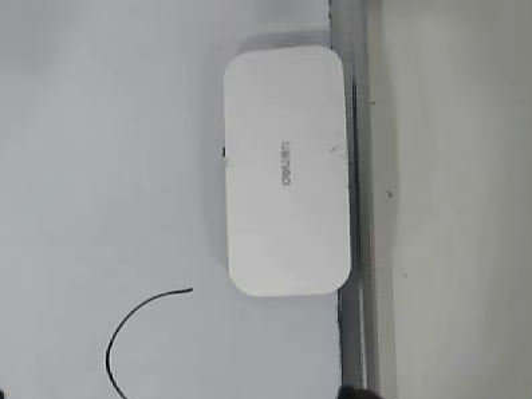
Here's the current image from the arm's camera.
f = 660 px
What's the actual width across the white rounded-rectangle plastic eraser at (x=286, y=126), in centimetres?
Maybe 6.0 centimetres.
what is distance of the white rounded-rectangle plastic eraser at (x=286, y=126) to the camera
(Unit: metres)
About 0.333 metres from the camera.
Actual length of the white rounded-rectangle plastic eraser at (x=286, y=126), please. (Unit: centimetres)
I'd put the white rounded-rectangle plastic eraser at (x=286, y=126) at 12.7 centimetres.
